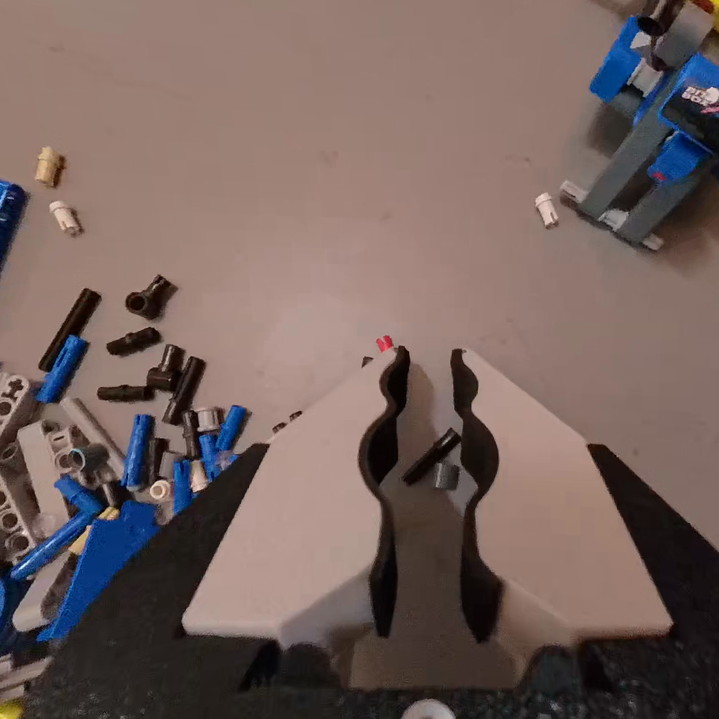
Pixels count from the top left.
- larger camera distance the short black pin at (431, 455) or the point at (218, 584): the short black pin at (431, 455)
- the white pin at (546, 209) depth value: 16.0 cm
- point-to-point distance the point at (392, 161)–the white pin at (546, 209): 5.7 cm
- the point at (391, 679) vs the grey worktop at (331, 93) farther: the grey worktop at (331, 93)
